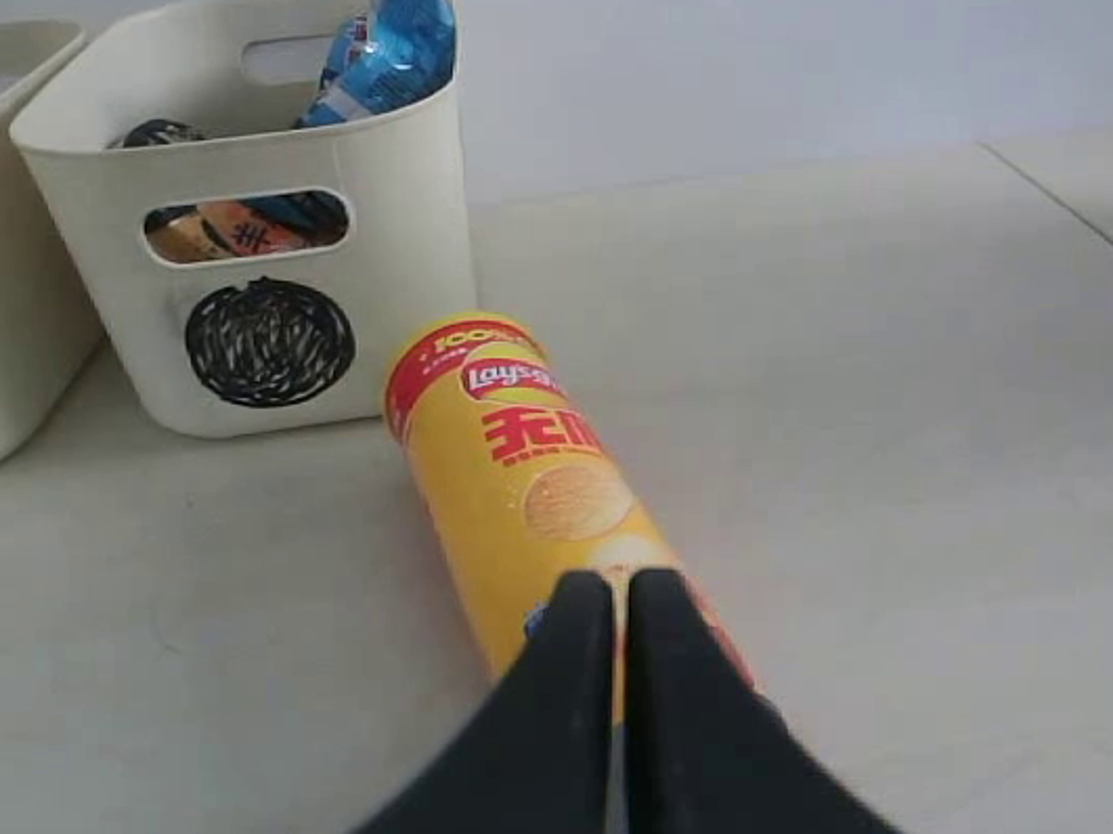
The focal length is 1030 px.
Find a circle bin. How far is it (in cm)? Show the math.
Location: (315, 319)
Edges: (65, 238), (461, 184)
Span in pixels = √((461 - 65)² + (238 - 184)²) = 400 px
Real span ≈ 15.9 cm
Distance from the camera = focal length × real span / span in pixels = 1030 × 15.9 / 400 = 40.9 cm
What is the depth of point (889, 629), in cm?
35.7
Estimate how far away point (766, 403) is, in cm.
47.6
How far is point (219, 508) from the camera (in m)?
0.44
